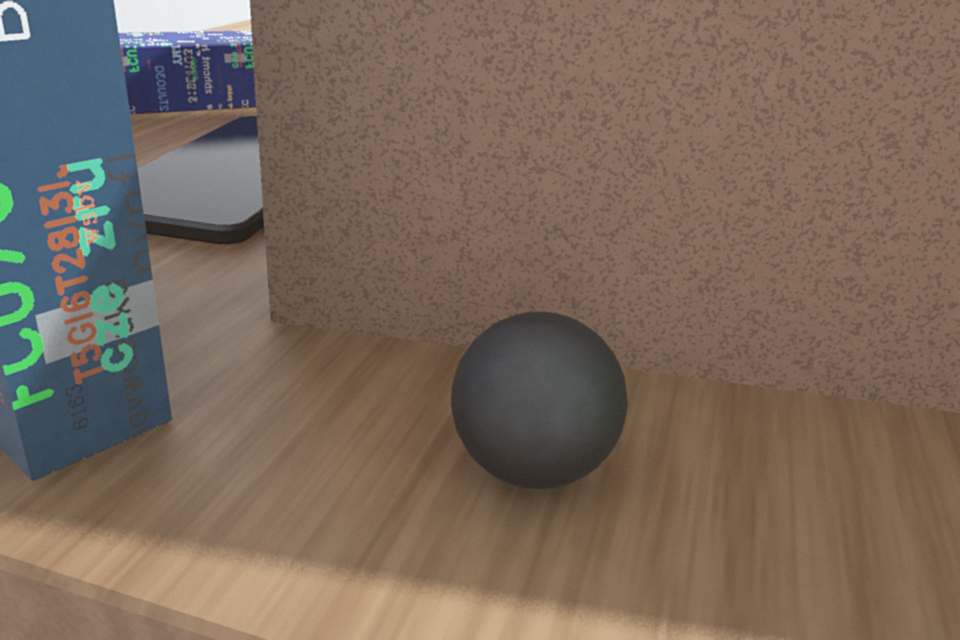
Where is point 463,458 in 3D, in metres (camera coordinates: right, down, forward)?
(-0.004, 0.036, 0.213)

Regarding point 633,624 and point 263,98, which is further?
point 263,98

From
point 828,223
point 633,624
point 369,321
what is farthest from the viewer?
point 369,321

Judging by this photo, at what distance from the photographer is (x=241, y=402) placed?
0.752 feet

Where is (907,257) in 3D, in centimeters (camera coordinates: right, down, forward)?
(11.9, -1.7, 22.8)

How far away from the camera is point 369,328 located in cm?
26.6

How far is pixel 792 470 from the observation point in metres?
0.22

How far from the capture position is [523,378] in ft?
0.59

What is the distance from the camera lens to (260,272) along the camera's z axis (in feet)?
0.99

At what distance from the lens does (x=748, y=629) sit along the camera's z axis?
169 millimetres

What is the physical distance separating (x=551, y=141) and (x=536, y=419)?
0.09 meters

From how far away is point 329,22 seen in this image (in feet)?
0.73

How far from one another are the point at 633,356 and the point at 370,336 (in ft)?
0.28

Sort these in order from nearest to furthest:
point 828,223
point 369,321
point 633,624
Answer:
1. point 633,624
2. point 828,223
3. point 369,321

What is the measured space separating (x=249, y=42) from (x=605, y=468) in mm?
388

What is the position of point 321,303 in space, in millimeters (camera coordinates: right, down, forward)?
(-51, -5, 265)

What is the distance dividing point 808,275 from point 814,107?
0.05m

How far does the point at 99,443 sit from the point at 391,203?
0.10 metres

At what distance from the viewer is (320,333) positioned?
0.27 meters

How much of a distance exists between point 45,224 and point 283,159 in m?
0.08

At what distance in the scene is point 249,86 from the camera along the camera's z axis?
0.50 metres

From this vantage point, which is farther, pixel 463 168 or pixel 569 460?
pixel 463 168
